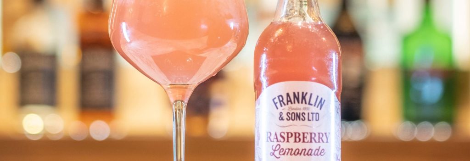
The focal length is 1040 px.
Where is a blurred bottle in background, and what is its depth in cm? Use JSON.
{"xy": [201, 107], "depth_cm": 190.2}
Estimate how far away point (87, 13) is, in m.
2.022
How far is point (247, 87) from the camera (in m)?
2.066
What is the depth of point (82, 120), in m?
1.998
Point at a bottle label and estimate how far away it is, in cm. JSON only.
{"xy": [97, 78], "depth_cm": 198.6}
